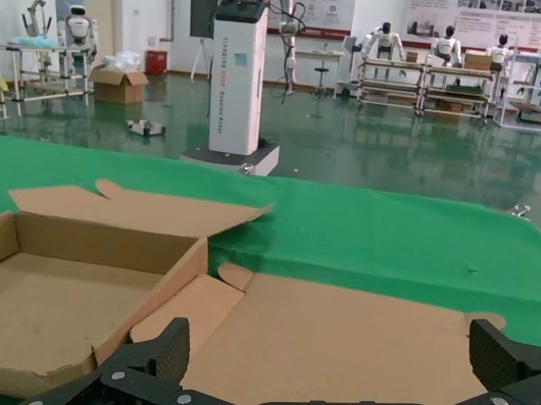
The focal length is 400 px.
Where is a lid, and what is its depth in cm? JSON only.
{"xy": [124, 208], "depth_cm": 60.3}
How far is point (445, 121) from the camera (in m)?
5.795
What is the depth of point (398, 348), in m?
0.378
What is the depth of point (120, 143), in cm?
354.8
